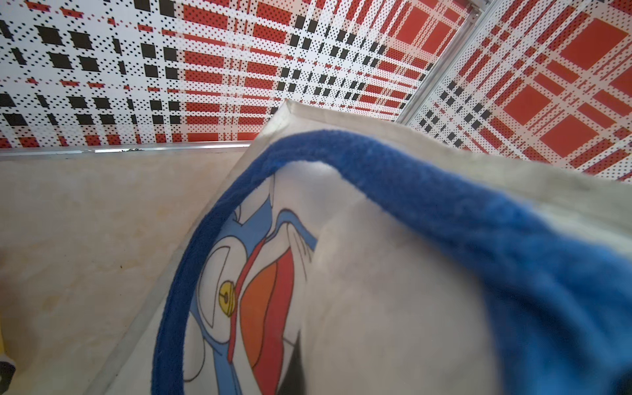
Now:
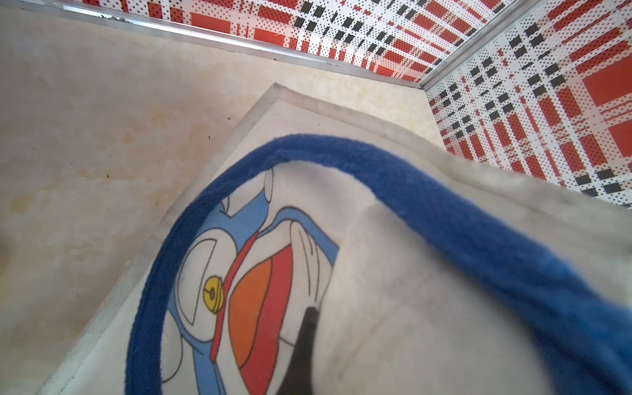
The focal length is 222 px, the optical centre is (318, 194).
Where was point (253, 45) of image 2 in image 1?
[237, 144]
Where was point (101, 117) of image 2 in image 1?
[118, 221]
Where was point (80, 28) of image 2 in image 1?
[106, 162]
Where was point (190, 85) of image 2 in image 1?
[188, 183]
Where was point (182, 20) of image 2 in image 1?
[181, 140]
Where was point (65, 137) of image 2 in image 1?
[89, 241]
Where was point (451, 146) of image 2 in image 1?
hidden
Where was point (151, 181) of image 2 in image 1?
[157, 264]
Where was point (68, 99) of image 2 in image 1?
[94, 213]
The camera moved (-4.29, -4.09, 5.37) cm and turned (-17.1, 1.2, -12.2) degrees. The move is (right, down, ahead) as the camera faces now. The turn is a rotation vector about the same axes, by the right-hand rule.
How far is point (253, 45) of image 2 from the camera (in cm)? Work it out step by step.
Same point in image 1: (237, 144)
Lens distortion: small, but non-square pixels can throw off triangulation
Depth ≈ 46.6 cm
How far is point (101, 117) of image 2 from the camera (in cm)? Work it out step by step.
Same point in image 1: (118, 221)
Lens distortion: small
Corrected for the turn = (118, 221) rotated by (17.1, -1.2, 12.2) degrees = (108, 108)
Disparity in y = 108 - 117 = -9 px, too small to triangulate
Depth ≈ 28.8 cm
